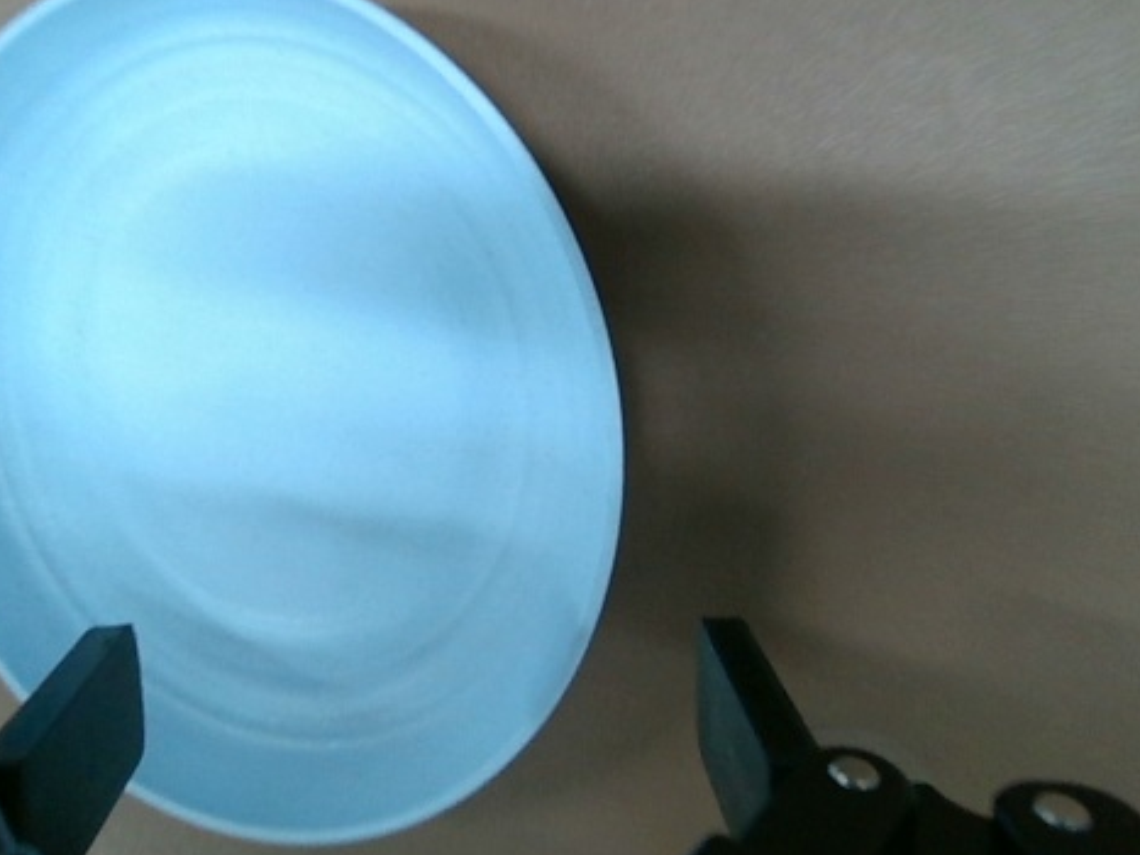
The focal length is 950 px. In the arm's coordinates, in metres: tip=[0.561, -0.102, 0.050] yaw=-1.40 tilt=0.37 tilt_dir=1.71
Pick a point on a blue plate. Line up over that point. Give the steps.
Blue plate: at (250, 382)
Spot straight below the gripper: (512, 539)
Offset right in the picture ~ -0.070 m
Offset up in the picture ~ 0.031 m
Picture right, in the arm's axes = (cos(yaw), sin(yaw)) = (cos(-1.40), sin(-1.40)) = (0.170, -0.985)
Picture up, in the arm's axes = (-sin(yaw), cos(yaw)) = (0.985, 0.170)
Move = offset right * picture right + offset up * picture up = -0.070 * (0.170, -0.985) + 0.031 * (0.985, 0.170) = (0.019, 0.074) m
New position = tip + move = (0.561, -0.102) + (0.019, 0.074) = (0.580, -0.028) m
Length of the move = sqrt(0.019**2 + 0.074**2) = 0.076 m
Lined up already (within 0.02 m)? 0.076 >= 0.02, so no
